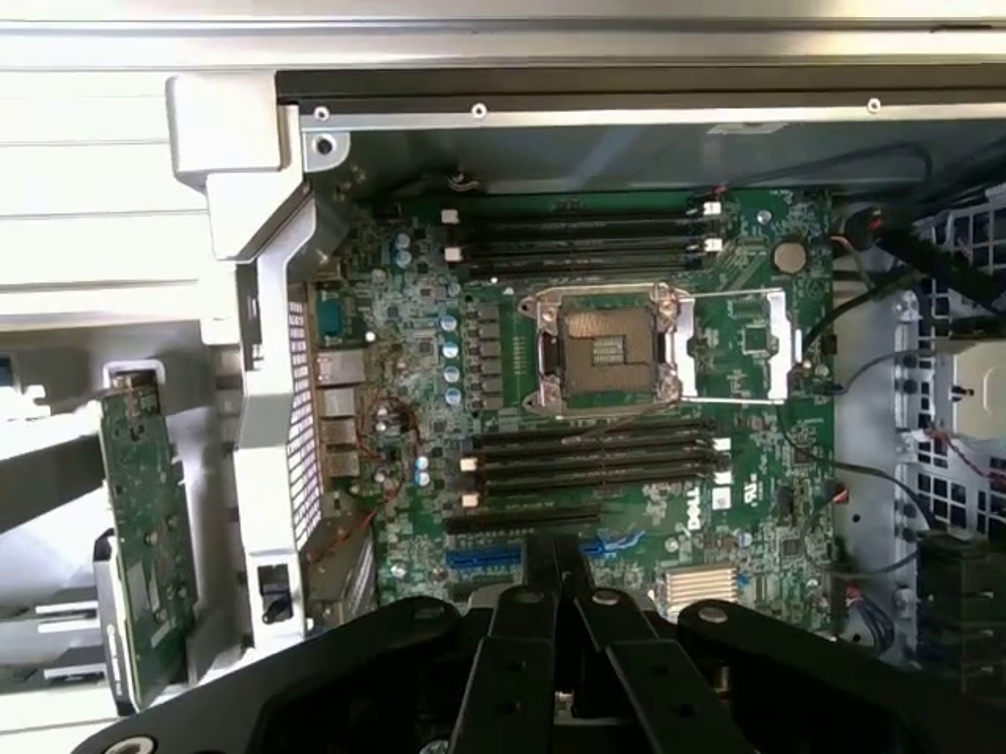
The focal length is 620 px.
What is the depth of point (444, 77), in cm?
19.7
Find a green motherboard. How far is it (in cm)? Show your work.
Position in the image: (514, 325)
Endpoints: (322, 415), (831, 410)
Apparent size = √((831 - 322)² + (415 - 410)²) = 509 px
Physical size ≈ 30.4 cm
Depth = focal length × physical size / apparent size = 620 × 30.4 / 509 = 37.0 cm
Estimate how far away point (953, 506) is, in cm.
37.1
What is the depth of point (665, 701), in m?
0.077
